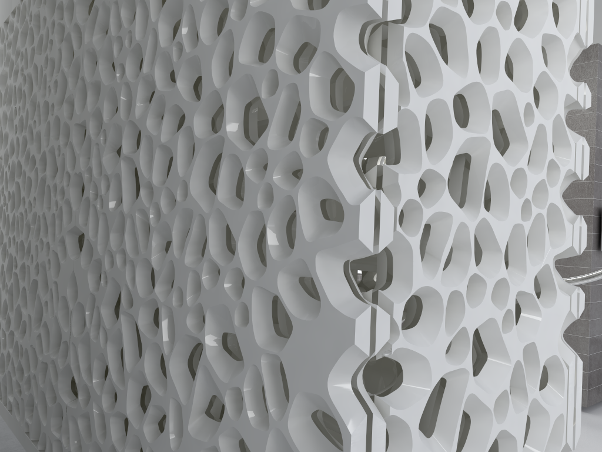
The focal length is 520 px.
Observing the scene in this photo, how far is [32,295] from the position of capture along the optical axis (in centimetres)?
340

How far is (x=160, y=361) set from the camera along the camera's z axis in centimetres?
215

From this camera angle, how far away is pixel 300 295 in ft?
4.52

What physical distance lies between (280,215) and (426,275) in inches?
16.6

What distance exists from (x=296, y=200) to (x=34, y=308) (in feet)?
8.50

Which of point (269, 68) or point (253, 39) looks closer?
point (269, 68)

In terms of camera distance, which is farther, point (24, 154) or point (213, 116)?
point (24, 154)

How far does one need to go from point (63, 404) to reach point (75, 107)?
158 centimetres

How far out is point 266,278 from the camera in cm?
143

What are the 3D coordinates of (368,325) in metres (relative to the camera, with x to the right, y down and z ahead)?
(0.15, 0.23, 1.20)

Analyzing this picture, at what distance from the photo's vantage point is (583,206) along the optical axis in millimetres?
4057

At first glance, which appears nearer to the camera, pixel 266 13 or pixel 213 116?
pixel 266 13

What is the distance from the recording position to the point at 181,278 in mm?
1807

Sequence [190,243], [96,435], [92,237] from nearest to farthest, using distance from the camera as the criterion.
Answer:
[190,243] → [96,435] → [92,237]

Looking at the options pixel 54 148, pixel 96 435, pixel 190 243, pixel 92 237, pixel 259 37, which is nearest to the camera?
pixel 259 37

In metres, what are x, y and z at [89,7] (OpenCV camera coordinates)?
(-1.21, -1.24, 2.97)

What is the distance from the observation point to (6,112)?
4225mm

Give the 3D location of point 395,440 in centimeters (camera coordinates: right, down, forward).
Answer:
(24, 54, 132)

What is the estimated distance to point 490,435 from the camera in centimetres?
155

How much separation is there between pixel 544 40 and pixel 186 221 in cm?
140

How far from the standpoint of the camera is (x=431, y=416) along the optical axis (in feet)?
5.02

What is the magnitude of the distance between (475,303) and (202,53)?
1.19 m

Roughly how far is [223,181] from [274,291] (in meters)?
0.44
